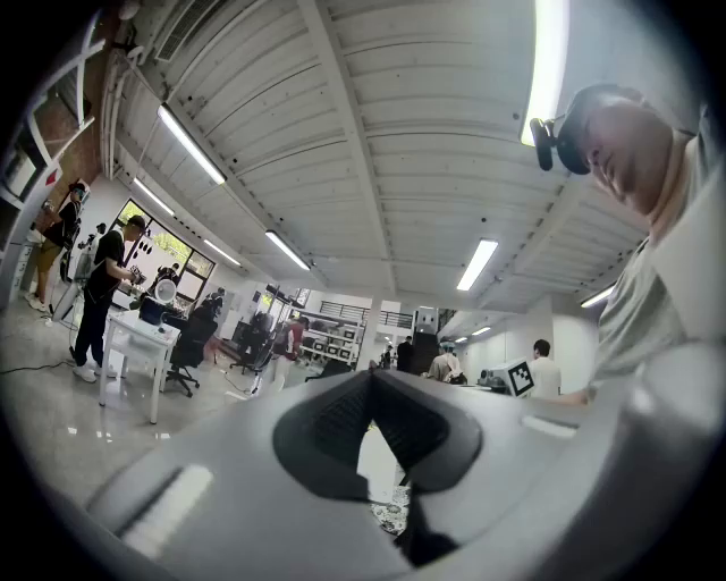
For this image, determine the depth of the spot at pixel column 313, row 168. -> The z-distance from the camera to the spot at pixel column 313, row 168 is 1661 millimetres.
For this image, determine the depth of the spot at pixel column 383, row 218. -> The z-distance from the camera to the spot at pixel column 383, row 218 is 2135 millimetres.
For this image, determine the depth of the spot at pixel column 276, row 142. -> The z-distance from the camera to the spot at pixel column 276, row 142 is 1374 millimetres.
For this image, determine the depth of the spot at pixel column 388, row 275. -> The z-distance from the camera to the spot at pixel column 388, row 275 is 3287 millimetres.
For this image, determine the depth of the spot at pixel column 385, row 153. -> The z-distance from the camera to the spot at pixel column 385, row 153 is 1367 millimetres.
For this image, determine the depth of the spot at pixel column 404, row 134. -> The z-distance from the camera to the spot at pixel column 404, row 134 is 1154 millimetres.
